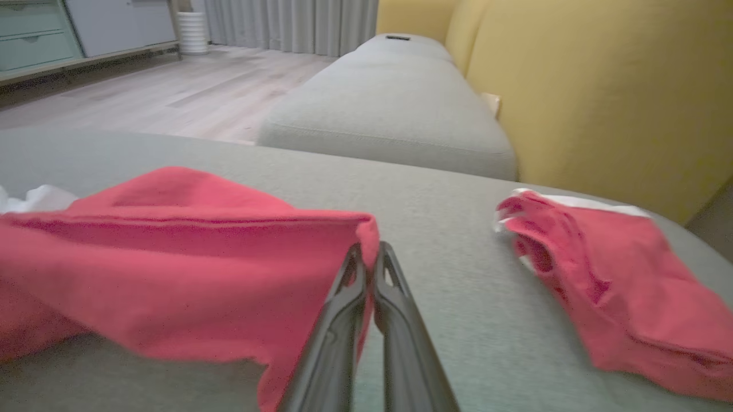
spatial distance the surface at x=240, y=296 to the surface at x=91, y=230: 0.09m
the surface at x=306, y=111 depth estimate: 0.59m
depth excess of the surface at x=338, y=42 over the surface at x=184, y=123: 1.89m
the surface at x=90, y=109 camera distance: 1.46m
